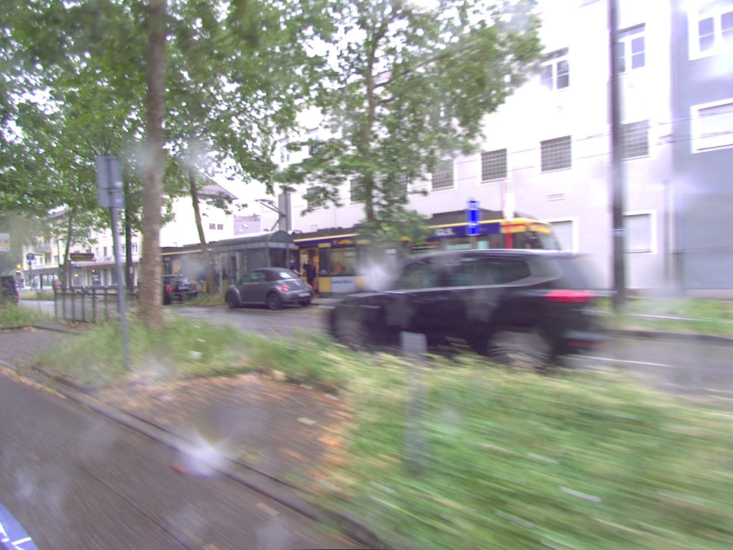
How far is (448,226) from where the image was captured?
1643 cm

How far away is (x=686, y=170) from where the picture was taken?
61.2 ft

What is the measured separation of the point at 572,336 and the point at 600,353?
0.35 m

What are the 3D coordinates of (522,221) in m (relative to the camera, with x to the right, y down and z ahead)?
(5.00, -1.68, 14.94)

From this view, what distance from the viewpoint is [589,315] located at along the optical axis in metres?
5.53

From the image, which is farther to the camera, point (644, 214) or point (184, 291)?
point (644, 214)

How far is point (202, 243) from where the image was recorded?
1987 centimetres

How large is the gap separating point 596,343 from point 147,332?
6.14 meters

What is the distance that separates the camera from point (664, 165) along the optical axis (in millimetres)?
19093

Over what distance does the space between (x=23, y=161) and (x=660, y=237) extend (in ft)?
91.8

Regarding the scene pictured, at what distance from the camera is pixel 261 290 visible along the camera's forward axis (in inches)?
647

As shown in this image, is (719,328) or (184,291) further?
(719,328)

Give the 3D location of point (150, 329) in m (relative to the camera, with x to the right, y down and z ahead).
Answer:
(-3.35, 0.82, 6.95)

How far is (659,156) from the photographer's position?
63.0 feet

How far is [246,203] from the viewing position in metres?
20.9

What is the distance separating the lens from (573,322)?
5.69 metres

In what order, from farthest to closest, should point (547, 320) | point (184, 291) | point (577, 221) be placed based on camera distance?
point (577, 221) → point (184, 291) → point (547, 320)

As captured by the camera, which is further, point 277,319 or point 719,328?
point 277,319

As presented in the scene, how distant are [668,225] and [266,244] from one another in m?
16.5

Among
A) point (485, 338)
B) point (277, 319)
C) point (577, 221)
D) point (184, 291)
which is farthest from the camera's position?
point (577, 221)

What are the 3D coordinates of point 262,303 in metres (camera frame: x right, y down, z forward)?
(-3.82, 1.00, 16.62)

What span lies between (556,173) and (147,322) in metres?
19.9

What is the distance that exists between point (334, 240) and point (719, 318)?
13.6 metres
